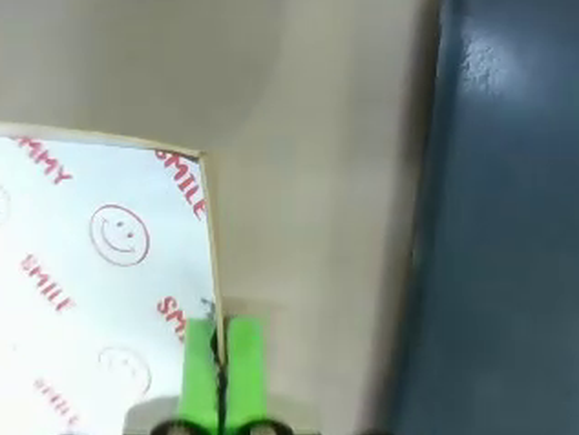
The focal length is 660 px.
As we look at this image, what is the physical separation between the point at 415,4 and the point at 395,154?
7.7 centimetres

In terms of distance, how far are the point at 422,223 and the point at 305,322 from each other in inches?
3.50

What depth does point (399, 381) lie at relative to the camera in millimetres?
384

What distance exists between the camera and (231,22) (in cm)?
31.1

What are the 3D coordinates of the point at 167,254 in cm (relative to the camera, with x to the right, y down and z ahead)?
(-2.7, 0.8, 14.6)

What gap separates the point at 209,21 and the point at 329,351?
0.658ft

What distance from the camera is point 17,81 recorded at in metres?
0.320

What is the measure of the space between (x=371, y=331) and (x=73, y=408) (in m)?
0.239

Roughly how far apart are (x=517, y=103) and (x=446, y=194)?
6.0 centimetres

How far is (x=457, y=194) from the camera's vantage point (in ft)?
1.122

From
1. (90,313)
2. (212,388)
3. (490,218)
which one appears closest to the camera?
(212,388)

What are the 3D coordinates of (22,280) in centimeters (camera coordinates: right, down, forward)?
(-6.3, 1.6, 14.9)

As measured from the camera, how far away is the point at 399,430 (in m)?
0.401

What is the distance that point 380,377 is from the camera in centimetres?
39.4

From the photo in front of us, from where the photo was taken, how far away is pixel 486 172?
0.338 metres

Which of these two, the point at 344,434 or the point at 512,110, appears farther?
the point at 344,434

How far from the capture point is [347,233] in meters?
0.356

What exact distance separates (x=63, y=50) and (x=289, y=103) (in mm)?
119

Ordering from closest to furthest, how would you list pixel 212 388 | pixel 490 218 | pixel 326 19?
pixel 212 388, pixel 326 19, pixel 490 218

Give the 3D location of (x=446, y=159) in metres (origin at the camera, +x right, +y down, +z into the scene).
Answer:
(0.081, -0.029, 0.335)

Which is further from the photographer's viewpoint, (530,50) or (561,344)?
(561,344)

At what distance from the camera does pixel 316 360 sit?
0.388m

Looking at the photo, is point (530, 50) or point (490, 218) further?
point (490, 218)
